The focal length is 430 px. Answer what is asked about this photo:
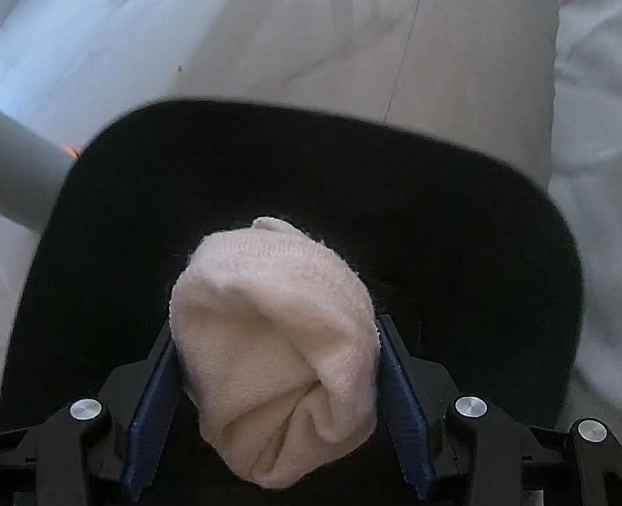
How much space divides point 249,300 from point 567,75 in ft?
0.866

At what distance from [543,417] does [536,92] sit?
0.443 meters

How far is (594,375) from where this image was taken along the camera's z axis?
0.129m

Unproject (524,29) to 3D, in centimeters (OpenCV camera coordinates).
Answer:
(29.1, -28.5, 46.3)

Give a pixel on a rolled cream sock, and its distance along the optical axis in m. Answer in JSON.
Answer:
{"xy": [279, 358], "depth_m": 0.094}

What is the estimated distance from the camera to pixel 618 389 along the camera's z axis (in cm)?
11.3

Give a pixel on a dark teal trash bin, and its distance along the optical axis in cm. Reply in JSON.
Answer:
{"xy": [524, 218], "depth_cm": 15.2}

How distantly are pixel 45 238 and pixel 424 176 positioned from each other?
162 millimetres

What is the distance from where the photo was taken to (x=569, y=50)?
0.228 meters

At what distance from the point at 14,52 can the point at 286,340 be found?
730 millimetres

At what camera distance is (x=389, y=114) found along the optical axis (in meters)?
0.456

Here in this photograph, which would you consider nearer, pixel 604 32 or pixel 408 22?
pixel 604 32

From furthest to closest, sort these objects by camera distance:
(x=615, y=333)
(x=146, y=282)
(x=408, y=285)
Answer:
(x=408, y=285) > (x=146, y=282) > (x=615, y=333)

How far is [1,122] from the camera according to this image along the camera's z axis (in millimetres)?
197

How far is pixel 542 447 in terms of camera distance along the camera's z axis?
72mm

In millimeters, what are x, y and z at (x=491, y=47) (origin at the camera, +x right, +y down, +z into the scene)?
(232, -251, 462)

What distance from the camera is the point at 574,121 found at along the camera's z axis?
0.685ft

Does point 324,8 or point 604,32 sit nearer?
point 604,32

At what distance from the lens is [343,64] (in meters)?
0.471
